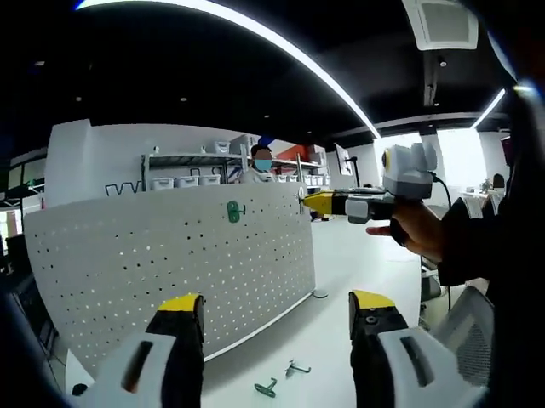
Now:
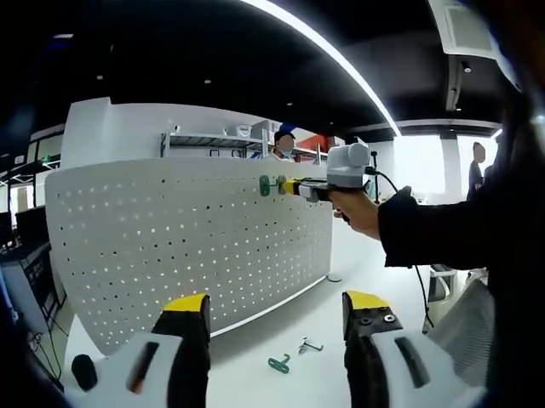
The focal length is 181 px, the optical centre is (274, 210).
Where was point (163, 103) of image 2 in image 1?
[142, 123]
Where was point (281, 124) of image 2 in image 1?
[260, 137]
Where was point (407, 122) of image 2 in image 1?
[386, 123]
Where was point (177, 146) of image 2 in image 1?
[157, 167]
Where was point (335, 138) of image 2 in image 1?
[314, 147]
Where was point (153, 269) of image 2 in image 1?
[143, 302]
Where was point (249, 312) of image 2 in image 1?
[241, 334]
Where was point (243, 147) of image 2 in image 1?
[223, 163]
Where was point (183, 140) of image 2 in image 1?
[162, 161]
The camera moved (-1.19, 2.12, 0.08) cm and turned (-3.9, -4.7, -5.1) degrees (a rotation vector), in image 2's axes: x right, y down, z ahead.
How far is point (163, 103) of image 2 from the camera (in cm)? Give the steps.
Match in image 1: (142, 123)
Lens distortion: too large to triangulate
Depth ≈ 209.8 cm
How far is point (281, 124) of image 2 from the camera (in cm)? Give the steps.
Match in image 1: (260, 137)
Lens distortion: too large to triangulate
Depth ≈ 398.4 cm
